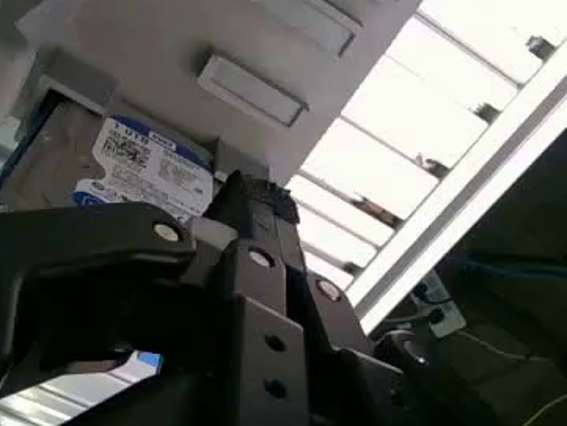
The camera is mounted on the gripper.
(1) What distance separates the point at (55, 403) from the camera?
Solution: About 0.438 m.
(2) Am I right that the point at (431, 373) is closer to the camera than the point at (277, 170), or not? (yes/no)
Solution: Yes.
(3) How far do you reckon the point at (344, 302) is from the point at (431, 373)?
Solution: About 0.023 m.
